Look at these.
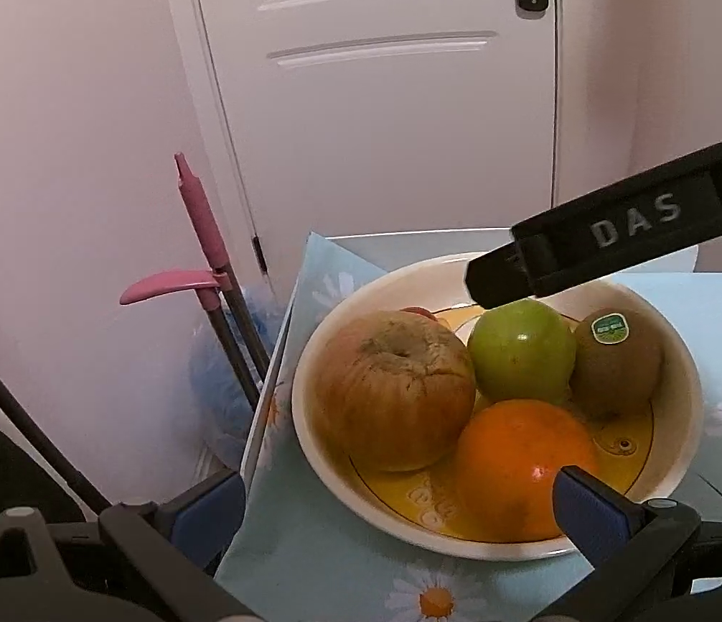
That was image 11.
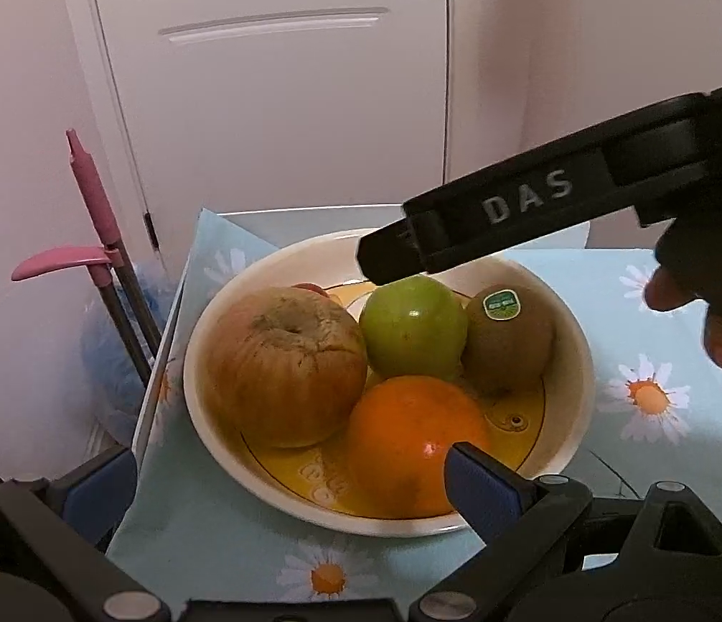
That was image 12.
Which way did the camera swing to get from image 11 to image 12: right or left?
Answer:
right
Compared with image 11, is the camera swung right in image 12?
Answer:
yes
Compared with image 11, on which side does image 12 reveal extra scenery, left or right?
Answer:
right
